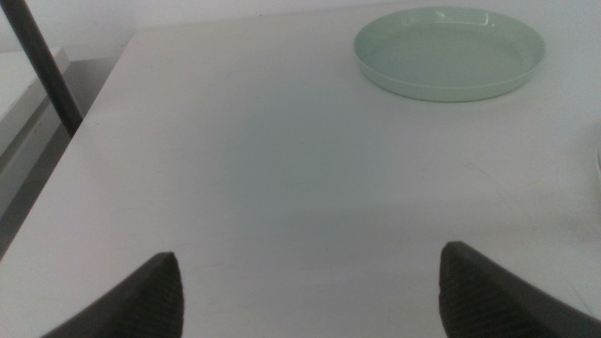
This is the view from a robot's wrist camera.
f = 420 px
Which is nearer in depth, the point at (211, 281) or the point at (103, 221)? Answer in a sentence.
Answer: In the depth comparison of the point at (211, 281) and the point at (103, 221), the closer one is the point at (211, 281).
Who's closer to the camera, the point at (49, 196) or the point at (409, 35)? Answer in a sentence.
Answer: Of the point at (409, 35) and the point at (49, 196), the one nearer the lens is the point at (49, 196).
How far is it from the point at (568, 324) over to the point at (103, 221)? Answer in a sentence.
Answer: A straight line from the point at (568, 324) to the point at (103, 221) would be 30.0 cm long.
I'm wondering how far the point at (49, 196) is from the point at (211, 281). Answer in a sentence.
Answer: The distance of the point at (211, 281) from the point at (49, 196) is about 16.8 cm.
